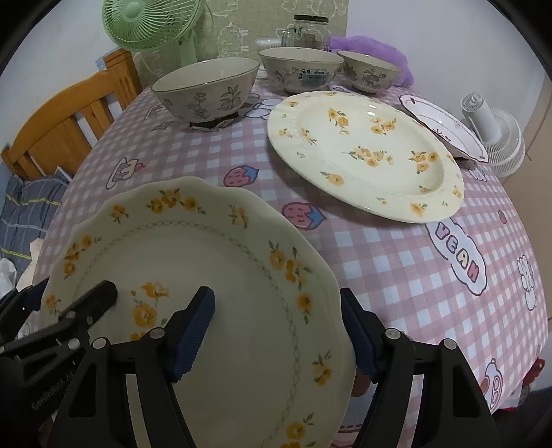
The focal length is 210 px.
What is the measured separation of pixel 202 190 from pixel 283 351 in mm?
106

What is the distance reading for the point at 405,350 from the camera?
2.32 inches

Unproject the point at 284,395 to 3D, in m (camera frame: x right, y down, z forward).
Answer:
(0.005, 0.081, 0.085)

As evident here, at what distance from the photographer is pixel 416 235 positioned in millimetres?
151

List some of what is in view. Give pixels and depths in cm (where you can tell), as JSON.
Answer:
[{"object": "small pink-rimmed plate", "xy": [445, 127]}, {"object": "larger flowered plate", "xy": [365, 155], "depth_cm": 19.1}, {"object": "fan", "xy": [151, 24]}]

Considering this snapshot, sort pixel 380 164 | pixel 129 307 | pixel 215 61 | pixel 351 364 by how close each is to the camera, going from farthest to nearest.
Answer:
1. pixel 215 61
2. pixel 380 164
3. pixel 129 307
4. pixel 351 364

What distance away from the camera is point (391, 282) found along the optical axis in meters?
0.13

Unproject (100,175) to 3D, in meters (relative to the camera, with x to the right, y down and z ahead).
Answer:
(-0.220, -0.077, 0.195)

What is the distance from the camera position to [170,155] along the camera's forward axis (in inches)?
7.95

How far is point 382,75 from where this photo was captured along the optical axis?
23.6cm

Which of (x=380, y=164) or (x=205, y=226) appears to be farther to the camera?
(x=380, y=164)

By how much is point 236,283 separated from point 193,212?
0.05 m

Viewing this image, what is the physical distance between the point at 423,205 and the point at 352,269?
70mm

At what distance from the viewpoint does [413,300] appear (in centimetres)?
12.4

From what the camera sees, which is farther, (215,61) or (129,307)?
(215,61)

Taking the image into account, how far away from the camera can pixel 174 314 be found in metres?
0.08

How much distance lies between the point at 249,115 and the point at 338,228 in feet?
0.62

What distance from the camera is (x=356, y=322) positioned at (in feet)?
0.26
